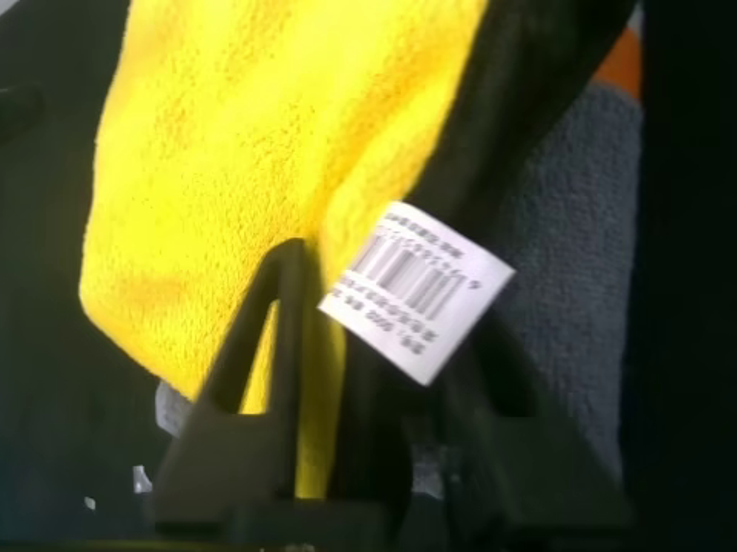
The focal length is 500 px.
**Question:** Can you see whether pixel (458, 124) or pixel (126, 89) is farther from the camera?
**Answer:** In this photo, of pixel (458, 124) and pixel (126, 89), the more distant one is pixel (126, 89).

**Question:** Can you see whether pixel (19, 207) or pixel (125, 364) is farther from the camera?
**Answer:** In this photo, of pixel (19, 207) and pixel (125, 364), the more distant one is pixel (19, 207).

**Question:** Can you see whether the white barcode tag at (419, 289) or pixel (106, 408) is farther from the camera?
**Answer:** In this photo, of the white barcode tag at (419, 289) and pixel (106, 408), the more distant one is pixel (106, 408).

